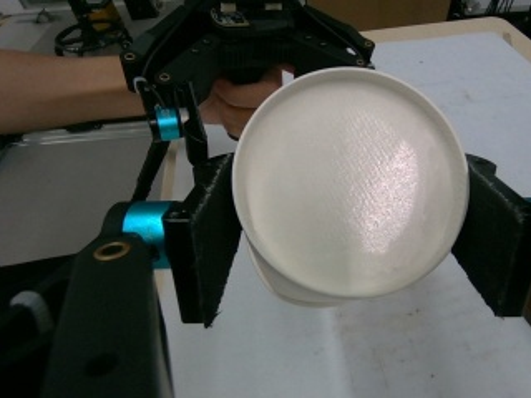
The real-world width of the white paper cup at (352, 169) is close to 6.2cm.
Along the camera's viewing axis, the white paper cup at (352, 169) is 9.9cm out.
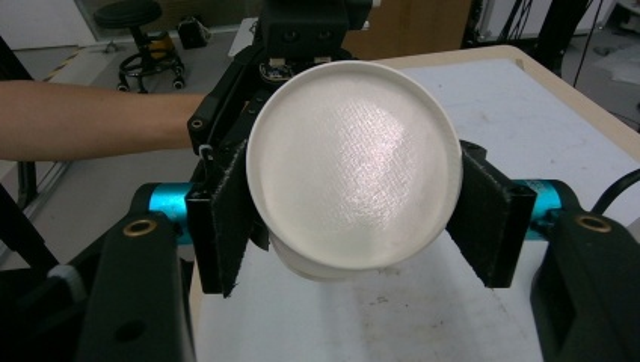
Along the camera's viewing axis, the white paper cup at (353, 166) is 9.9cm out.
